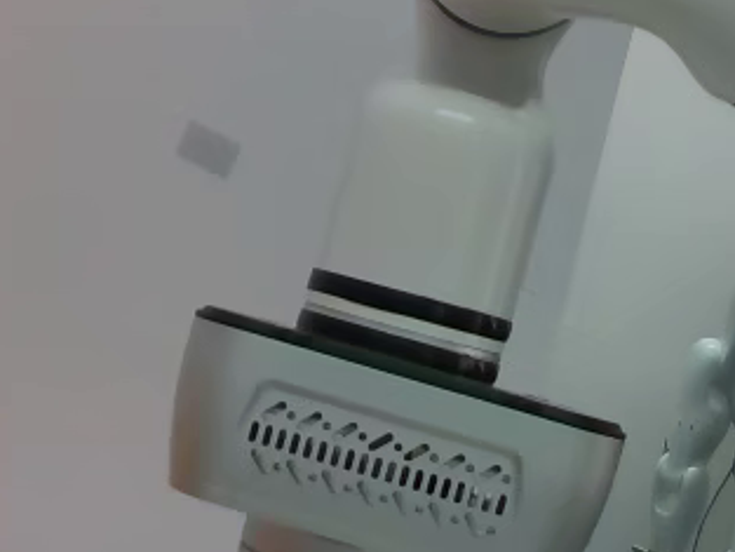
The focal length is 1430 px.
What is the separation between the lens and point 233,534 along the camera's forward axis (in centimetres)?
78.3

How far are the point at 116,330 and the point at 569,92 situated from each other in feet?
0.897

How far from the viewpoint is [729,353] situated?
2.339m

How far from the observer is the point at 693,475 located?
236.4 cm

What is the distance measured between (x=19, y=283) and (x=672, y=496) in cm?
178.2

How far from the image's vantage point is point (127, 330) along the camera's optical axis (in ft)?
2.563

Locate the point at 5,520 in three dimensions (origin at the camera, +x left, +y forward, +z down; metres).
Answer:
(0.198, 0.793, 0.135)

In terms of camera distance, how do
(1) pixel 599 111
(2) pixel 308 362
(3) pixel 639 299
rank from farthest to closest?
(3) pixel 639 299, (1) pixel 599 111, (2) pixel 308 362

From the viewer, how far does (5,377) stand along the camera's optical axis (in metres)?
0.789

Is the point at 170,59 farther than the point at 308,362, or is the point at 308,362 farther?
the point at 170,59

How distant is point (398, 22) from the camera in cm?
75.9

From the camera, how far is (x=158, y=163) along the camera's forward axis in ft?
2.542

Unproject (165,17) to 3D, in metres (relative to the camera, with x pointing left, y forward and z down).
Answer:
(0.105, 0.770, -0.135)

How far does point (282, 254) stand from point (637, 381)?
1.904 meters

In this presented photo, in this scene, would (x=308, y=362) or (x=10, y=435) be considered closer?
(x=308, y=362)

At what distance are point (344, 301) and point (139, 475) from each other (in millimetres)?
413

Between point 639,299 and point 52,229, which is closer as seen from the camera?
point 52,229

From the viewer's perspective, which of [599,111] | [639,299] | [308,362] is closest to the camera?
[308,362]

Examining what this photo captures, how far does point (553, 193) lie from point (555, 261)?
0.119 feet

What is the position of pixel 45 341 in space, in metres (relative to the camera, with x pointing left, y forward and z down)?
(0.173, 0.786, 0.036)

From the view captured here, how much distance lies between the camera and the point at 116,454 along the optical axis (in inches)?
30.92

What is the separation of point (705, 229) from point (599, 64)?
187.1cm

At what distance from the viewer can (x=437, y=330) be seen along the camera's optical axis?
1.302ft
